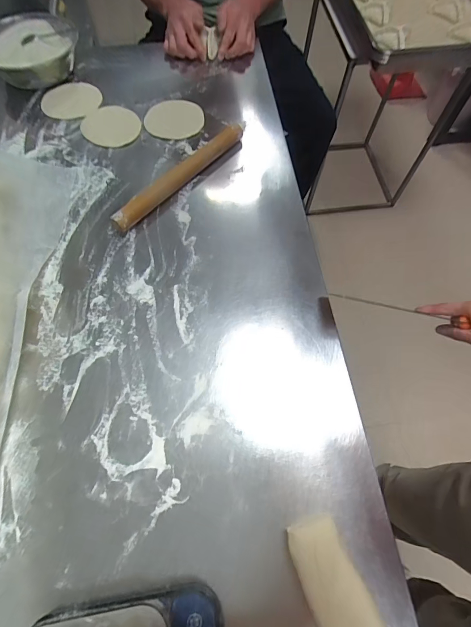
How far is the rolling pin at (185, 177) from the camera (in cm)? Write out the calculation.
Endpoints: (115, 226), (243, 124)
Physical size ~ 29.2 cm
Apparent size = sqrt((243 - 115)**2 + (226 - 124)**2) = 164 px
Focal length ~ 360 px
Depth = focal length * physical size / apparent size = 360 * 29.2 / 164 = 64.1 cm
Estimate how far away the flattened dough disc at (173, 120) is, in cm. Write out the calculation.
Endpoints: (143, 120), (204, 120)
Physical size ~ 12.3 cm
Apparent size = 204 - 143 = 61 px
Depth = focal length * physical size / apparent size = 360 * 12.3 / 61 = 72.6 cm
